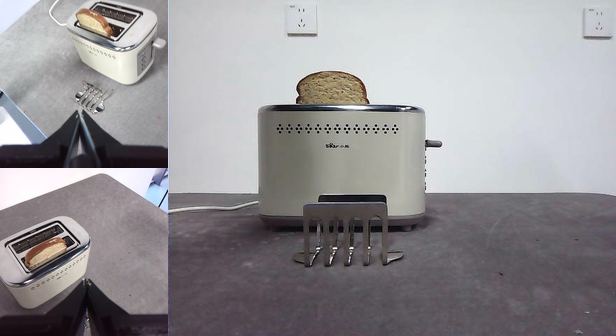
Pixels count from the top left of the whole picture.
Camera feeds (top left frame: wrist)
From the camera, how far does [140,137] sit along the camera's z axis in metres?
0.428

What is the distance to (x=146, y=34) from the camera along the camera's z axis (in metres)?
0.378

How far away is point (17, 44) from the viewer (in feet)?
2.644

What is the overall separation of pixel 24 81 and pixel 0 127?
198mm

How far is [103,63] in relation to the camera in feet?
1.546

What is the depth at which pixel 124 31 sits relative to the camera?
15.55 inches

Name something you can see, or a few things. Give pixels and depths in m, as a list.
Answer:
- rack (90, 98): 0.533 m

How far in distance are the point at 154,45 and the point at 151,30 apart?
0.044 metres

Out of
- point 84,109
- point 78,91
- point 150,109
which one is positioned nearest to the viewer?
point 150,109

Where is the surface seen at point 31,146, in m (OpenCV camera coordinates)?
(-0.019, 0.023, 0.057)

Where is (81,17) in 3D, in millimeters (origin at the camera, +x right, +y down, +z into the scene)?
(-6, -179, 428)

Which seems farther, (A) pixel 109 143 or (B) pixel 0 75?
(B) pixel 0 75

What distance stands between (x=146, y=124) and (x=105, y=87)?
17.2 centimetres

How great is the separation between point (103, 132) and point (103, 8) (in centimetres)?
47.2

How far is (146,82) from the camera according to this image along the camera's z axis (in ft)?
1.662

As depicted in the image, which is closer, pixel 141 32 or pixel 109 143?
pixel 109 143

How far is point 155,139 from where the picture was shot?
1.370 feet

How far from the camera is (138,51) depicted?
0.390 meters
